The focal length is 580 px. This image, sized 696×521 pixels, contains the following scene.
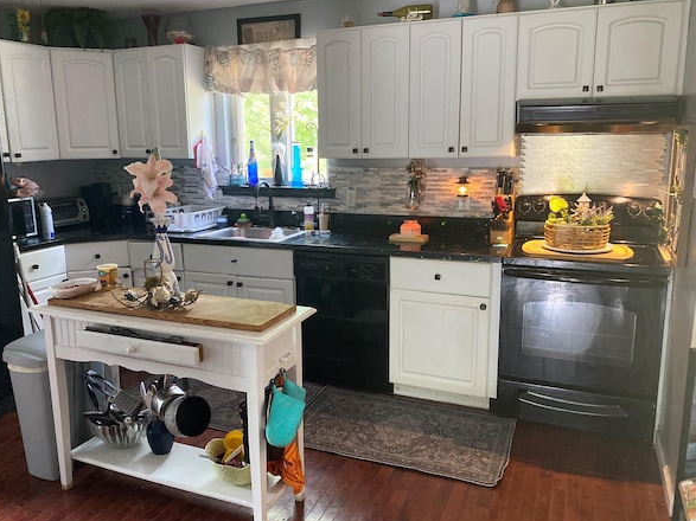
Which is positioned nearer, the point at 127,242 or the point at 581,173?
the point at 581,173

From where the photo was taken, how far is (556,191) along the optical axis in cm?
355

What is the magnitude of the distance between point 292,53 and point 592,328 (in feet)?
8.49

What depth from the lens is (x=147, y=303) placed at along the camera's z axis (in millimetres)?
2292

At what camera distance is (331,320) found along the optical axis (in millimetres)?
3615

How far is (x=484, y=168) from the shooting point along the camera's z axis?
369 centimetres

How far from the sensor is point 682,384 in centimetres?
249

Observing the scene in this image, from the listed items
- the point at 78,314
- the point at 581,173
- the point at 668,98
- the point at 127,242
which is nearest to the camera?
the point at 78,314

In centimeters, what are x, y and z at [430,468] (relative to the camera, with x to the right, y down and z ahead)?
(39, 98, 278)

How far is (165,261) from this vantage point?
7.63 feet

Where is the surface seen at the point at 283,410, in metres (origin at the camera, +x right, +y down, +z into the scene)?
(-0.23, 0.54, 2.10)

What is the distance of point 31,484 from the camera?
2.67m

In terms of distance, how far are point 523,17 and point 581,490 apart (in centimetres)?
243

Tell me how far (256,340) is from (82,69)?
3155mm

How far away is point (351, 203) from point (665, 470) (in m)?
2.40

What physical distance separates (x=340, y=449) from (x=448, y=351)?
2.77 ft

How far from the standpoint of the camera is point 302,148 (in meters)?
4.21

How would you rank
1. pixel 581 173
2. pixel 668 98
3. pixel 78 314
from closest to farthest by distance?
1. pixel 78 314
2. pixel 668 98
3. pixel 581 173

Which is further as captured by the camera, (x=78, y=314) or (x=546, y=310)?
(x=546, y=310)

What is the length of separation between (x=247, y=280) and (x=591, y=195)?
85.7 inches

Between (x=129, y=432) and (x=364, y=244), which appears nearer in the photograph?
(x=129, y=432)

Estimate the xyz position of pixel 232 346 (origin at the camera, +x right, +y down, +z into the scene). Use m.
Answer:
(-0.42, 0.31, 2.12)

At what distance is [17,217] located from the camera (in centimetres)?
386
